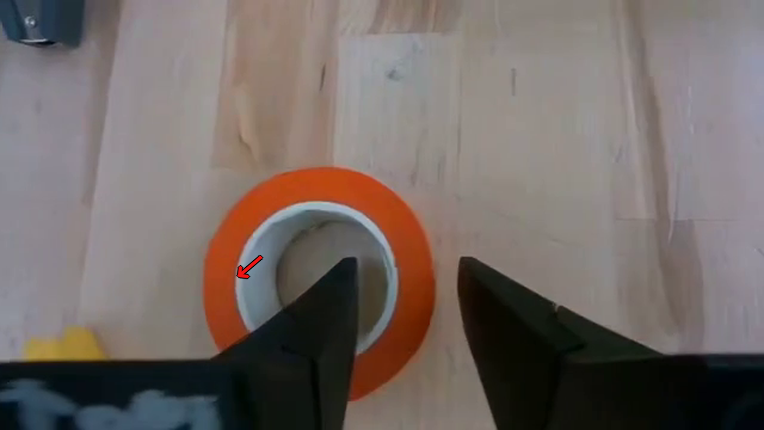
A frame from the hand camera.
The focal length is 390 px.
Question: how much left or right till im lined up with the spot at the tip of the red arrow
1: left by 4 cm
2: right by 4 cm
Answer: 1

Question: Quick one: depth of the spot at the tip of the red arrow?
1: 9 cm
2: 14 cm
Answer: 1

